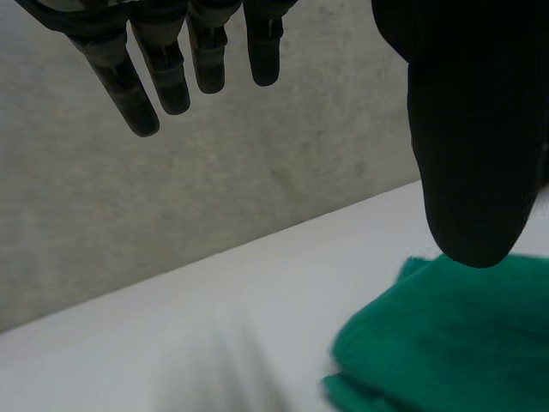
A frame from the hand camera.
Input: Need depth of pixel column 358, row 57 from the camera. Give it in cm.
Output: 71.5 centimeters.
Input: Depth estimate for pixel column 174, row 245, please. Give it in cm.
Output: 64.8 centimeters.
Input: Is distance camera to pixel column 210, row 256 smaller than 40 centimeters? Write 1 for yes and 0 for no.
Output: 0
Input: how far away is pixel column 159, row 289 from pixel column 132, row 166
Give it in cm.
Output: 22.6 centimeters.
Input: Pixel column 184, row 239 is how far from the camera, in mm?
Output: 652 millimeters.
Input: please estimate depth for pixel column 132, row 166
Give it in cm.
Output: 60.7 centimeters.
